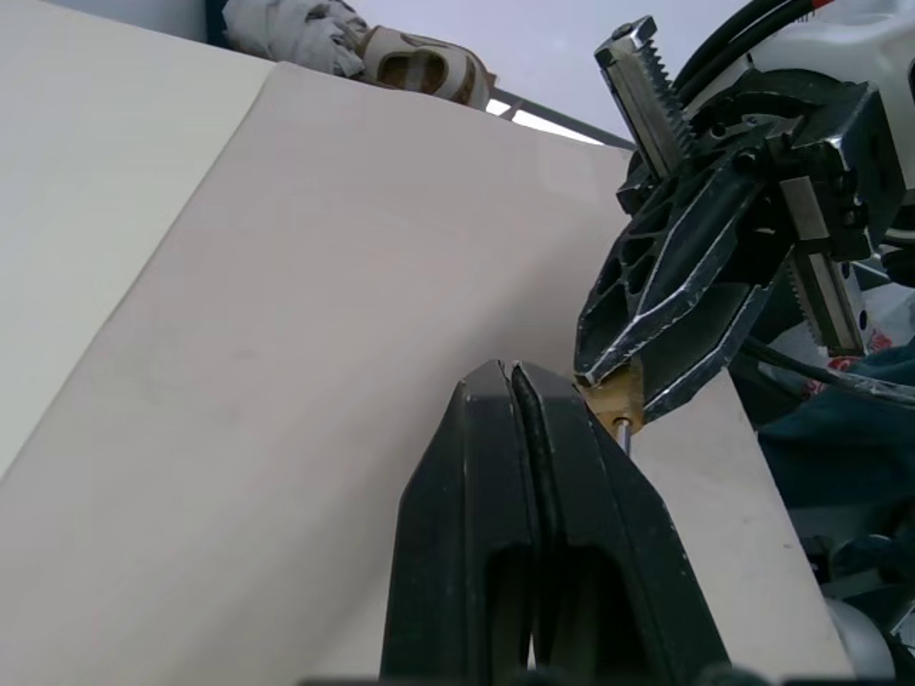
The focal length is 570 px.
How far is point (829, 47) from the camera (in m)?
0.13
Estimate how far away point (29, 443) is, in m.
0.23
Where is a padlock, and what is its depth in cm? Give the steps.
Pixel: (618, 393)
Edges: (609, 375), (634, 433)
Size in the image = √((634 - 609)² + (433 - 375)²) = 63 px
Actual size ≈ 1.3 cm
Distance = focal length × actual size / size in the image = 570 × 1.3 / 63 = 11.8 cm
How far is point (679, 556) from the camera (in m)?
0.06
